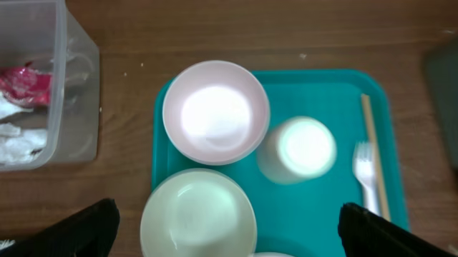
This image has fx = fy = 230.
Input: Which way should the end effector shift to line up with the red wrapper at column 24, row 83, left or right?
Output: Left, as far as I can tell.
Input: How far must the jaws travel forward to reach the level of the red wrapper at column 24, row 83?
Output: Looks like 8 in.
